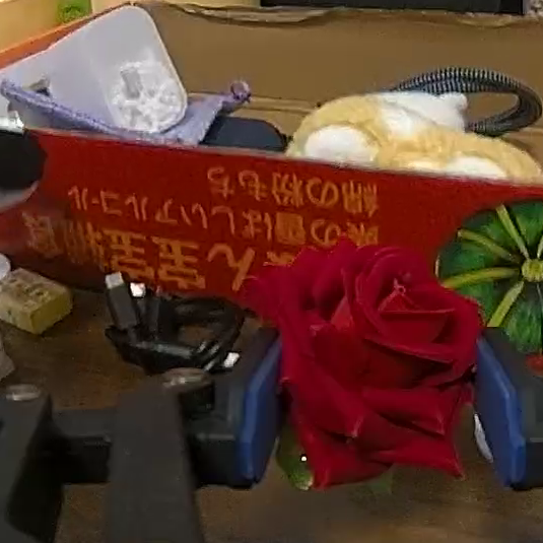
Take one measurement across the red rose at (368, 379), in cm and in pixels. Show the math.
Actual size ≈ 4.2 cm
Endpoints: (357, 247), (377, 475)
Size in the image = sqrt((377 - 357)^2 + (475 - 247)^2) = 229 px
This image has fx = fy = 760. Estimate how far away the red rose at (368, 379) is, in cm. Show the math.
Distance from the camera = focal length * actual size / size in the image = 760 * 4.2 / 229 = 13.9 cm
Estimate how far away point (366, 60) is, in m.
0.458
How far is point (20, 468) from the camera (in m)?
0.070
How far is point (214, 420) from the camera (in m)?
0.094
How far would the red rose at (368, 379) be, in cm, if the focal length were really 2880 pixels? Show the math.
Distance from the camera = focal length * actual size / size in the image = 2880 * 4.2 / 229 = 52.8 cm
